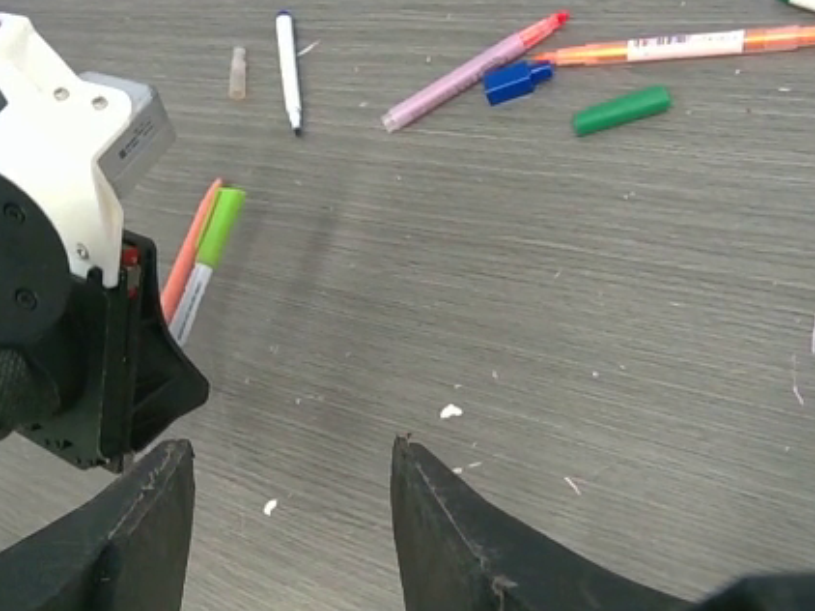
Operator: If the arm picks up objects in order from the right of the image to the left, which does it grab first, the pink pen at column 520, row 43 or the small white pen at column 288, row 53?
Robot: the pink pen
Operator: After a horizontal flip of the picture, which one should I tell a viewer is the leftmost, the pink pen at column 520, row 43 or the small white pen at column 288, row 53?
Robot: the pink pen
